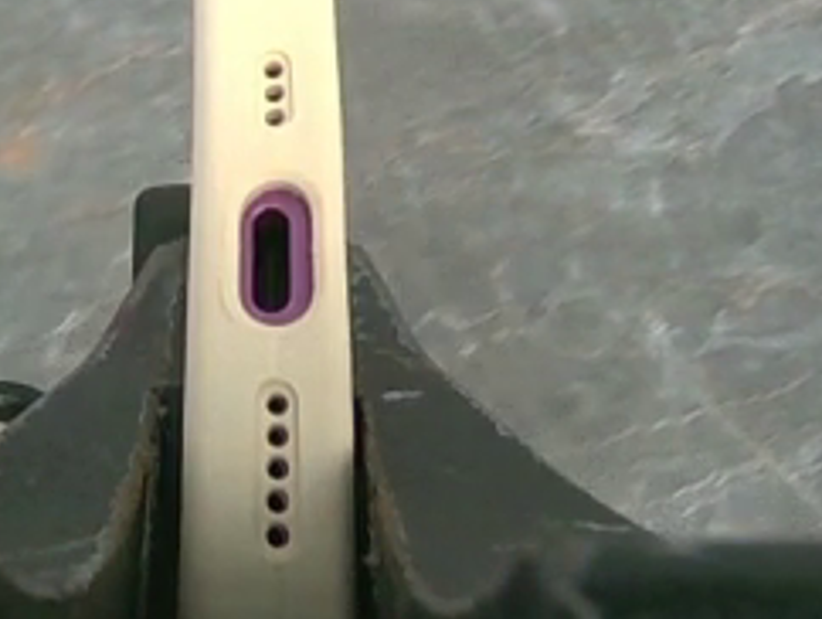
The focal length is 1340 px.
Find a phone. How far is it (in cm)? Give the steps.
Location: (270, 365)
Endpoints: (185, 404), (351, 404)
Size in the image = 351 - 185 = 166 px
Physical size ≈ 1.1 cm
Depth = focal length × physical size / size in the image = 1340 × 1.1 / 166 = 8.9 cm
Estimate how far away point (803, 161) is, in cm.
40.1
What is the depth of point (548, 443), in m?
0.09
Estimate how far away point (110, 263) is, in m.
0.37
